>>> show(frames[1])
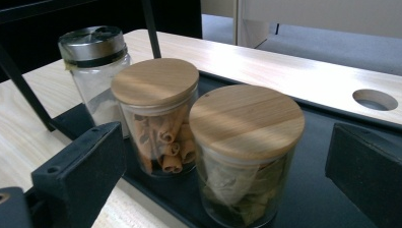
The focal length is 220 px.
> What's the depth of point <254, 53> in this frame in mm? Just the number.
536
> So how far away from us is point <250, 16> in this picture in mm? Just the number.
1653
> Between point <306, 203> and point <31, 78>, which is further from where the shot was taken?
point <31, 78>
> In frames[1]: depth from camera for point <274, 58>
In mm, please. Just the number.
509
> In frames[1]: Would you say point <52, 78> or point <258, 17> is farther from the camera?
point <258, 17>
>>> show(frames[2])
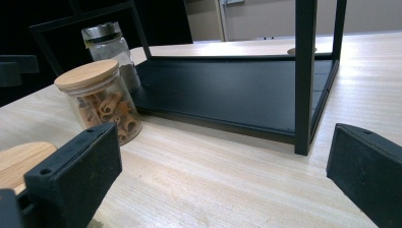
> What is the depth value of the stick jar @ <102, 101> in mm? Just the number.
292
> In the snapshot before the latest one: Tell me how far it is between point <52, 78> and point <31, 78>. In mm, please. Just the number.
51
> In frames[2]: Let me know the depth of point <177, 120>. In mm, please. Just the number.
346
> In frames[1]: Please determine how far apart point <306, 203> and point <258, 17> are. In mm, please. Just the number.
1637
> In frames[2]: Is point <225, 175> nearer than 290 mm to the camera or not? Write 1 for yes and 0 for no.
1
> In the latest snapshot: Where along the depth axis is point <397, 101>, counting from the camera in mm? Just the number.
280
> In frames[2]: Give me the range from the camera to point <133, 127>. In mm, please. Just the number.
324
